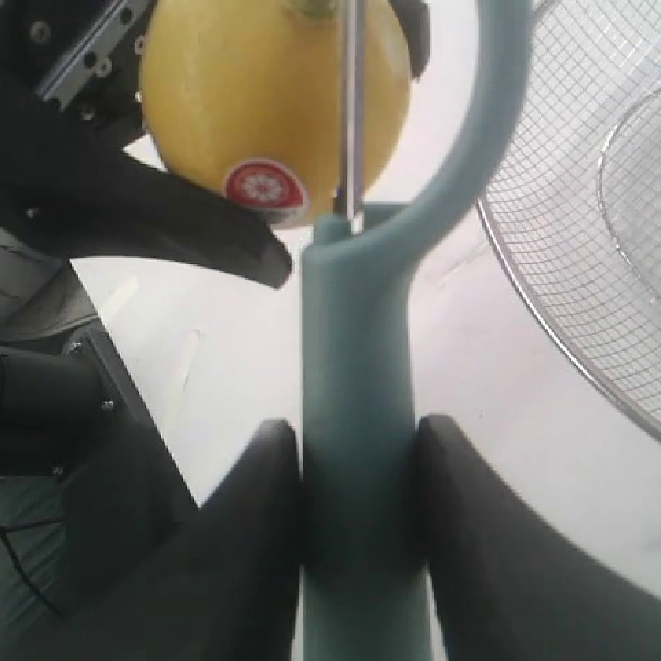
For the red sticker, the width is 1.6 cm.
In the real scene, the lemon at (238,75) and the red sticker at (259,185) are separated by 2.0 cm, point to point.
Looking through the camera, the lemon is about 11.9 cm away.
